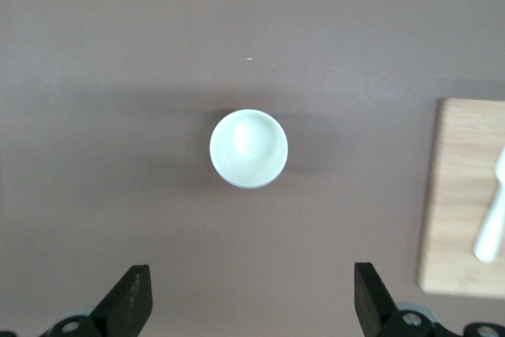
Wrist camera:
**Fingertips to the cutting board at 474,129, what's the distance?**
Roughly 13.4 inches.

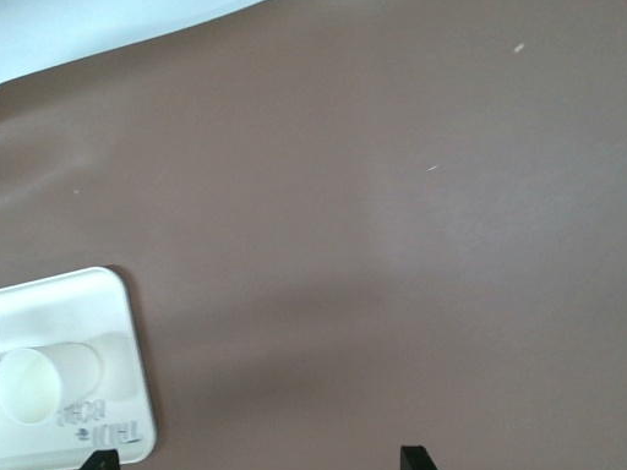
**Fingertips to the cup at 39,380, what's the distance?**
Roughly 17.2 inches.

